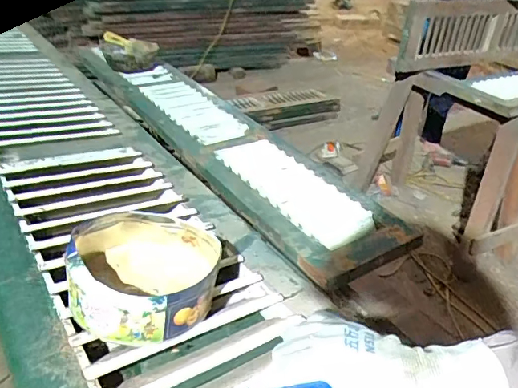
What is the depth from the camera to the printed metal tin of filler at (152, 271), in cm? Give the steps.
Edge pixels: (64, 266), (220, 266)
True span across the view: about 16.5 cm
Span in pixels = 220 - 64 = 156 px
Focal length: about 460 px
Distance = focal length * true span / span in pixels = 460 * 16.5 / 156 = 48.7 cm
